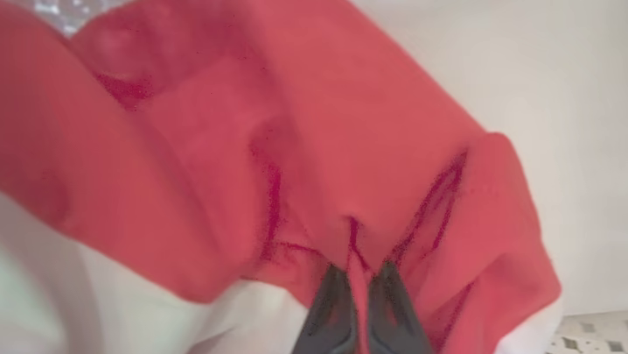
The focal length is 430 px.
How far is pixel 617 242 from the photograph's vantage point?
0.17 m

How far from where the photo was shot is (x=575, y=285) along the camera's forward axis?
0.19 metres

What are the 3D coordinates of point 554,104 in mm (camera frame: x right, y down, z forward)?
(95, -29, 163)

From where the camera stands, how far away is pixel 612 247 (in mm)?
177

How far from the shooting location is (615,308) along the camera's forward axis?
183 millimetres

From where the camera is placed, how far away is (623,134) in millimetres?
158

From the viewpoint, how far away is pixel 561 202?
0.18m

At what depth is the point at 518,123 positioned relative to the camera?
16.7 cm

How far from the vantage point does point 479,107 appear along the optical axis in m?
0.17

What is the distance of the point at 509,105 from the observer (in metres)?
0.17
